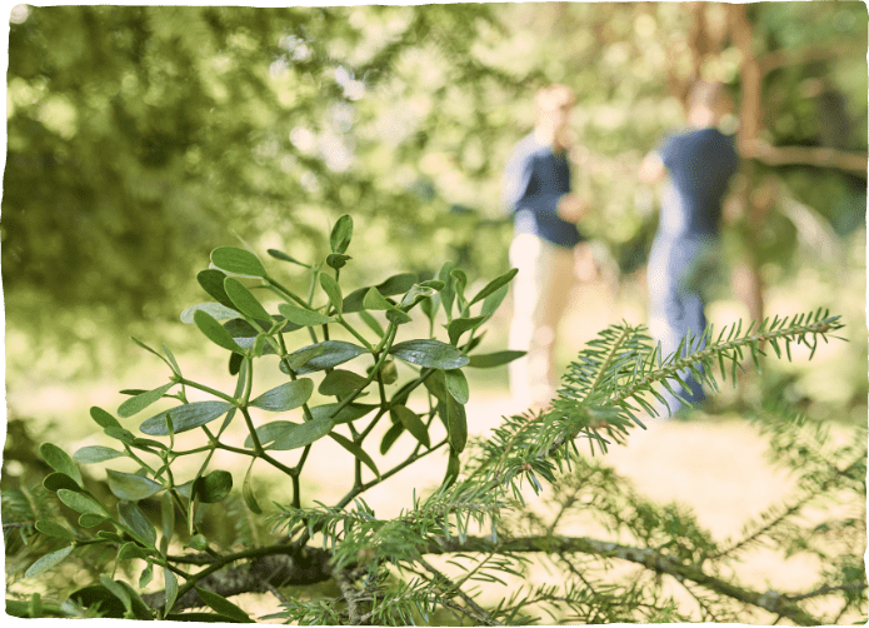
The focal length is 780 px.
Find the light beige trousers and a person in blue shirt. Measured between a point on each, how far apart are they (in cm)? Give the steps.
Light beige trousers: pixel (537, 315), depth ≈ 417.7 cm
Person in blue shirt: pixel (687, 227), depth ≈ 424.0 cm
Gap across the image ≈ 95.3 cm
Depth gap = 424.0 - 417.7 = 6.3 cm
Distance = √(gap across the image² + depth gap²) = √(95.3² + 6.3²) = 95.5 cm
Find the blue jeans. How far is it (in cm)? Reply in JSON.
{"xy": [679, 303], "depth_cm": 416.0}
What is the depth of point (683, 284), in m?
4.173
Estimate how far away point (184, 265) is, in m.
2.886
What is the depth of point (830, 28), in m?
3.862
